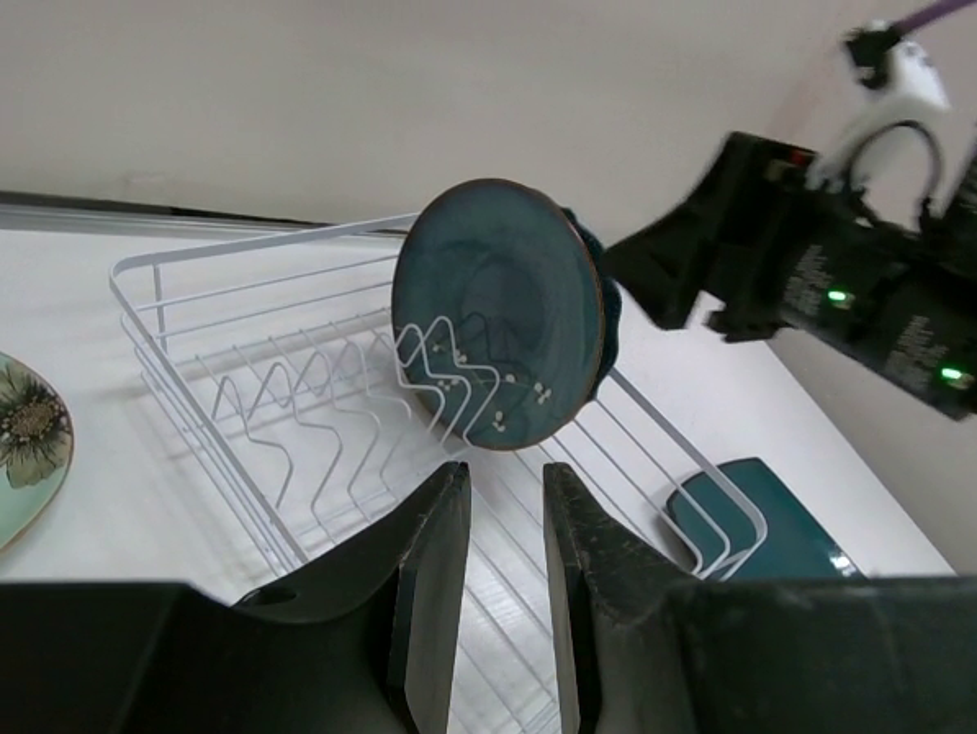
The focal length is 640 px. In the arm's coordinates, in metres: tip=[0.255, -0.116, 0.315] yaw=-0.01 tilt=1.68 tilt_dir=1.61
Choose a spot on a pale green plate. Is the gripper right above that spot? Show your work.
Pale green plate: at (35, 416)
Going straight down, the gripper lands: below the picture
Gap right in the picture: about -0.223 m
Gap up in the picture: about 0.192 m
Picture right, in the arm's axes = (cos(yaw), sin(yaw)) = (cos(-0.01), sin(-0.01)) = (1.000, -0.010)
Picture up, in the arm's axes = (-sin(yaw), cos(yaw)) = (0.010, 1.000)
Move = gap right * picture right + gap up * picture up = -0.223 * (1.000, -0.010) + 0.192 * (0.010, 1.000) = (-0.221, 0.194) m
Target = tip + move = (0.255, -0.116) + (-0.221, 0.194) = (0.034, 0.078) m
Length of the move = sqrt((-0.221)^2 + 0.194^2) = 0.294 m
Lined up (within 0.02 m)? 0.294 >= 0.02, so no
